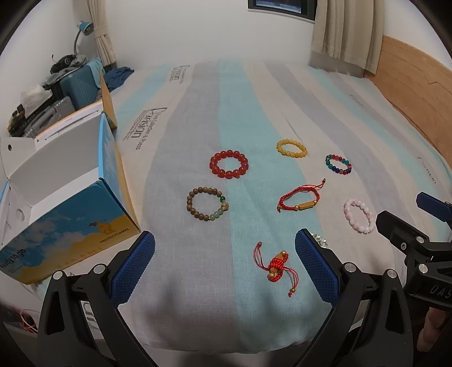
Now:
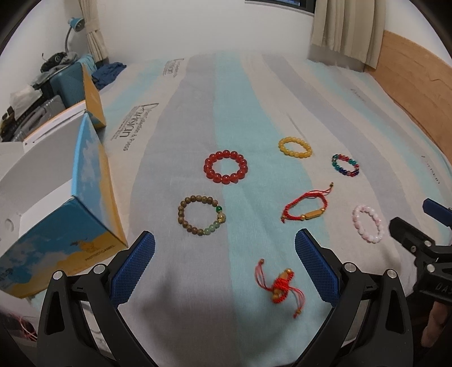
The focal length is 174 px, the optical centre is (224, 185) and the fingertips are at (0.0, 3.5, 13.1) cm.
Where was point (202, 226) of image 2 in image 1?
[208, 212]
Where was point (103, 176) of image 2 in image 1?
[119, 170]
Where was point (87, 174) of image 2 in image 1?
[108, 165]
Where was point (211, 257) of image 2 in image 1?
[215, 240]
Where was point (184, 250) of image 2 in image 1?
[192, 234]
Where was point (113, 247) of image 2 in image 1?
[127, 231]
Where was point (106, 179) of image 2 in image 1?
[121, 174]
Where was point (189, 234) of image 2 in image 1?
[196, 220]
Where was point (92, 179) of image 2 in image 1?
[112, 170]
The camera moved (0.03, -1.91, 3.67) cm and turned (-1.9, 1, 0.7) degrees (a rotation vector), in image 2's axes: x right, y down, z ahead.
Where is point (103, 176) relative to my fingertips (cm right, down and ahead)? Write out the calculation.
In image 1: (119, 170)
Lens distortion: too large to triangulate
Depth by eye ≈ 23.4 cm
Right of the camera ≈ -19.8 cm
Down from the camera ≈ -1.5 cm
Offset = (right, down, depth) - fingertips = (-19.8, -1.5, 23.4) - (0.0, 3.5, 13.1) = (-19.8, -5.0, 10.3) cm
Is that point where the fingertips would close? no
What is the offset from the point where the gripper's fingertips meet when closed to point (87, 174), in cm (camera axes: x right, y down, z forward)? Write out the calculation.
In image 1: (108, 165)
Lens distortion: too large to triangulate
Depth by eye ≈ 15.9 cm
Right of the camera ≈ -16.3 cm
Down from the camera ≈ -1.3 cm
Offset = (right, down, depth) - fingertips = (-16.3, -1.3, 15.9) - (0.0, 3.5, 13.1) = (-16.3, -4.8, 2.8) cm
Is that point where the fingertips would close? no
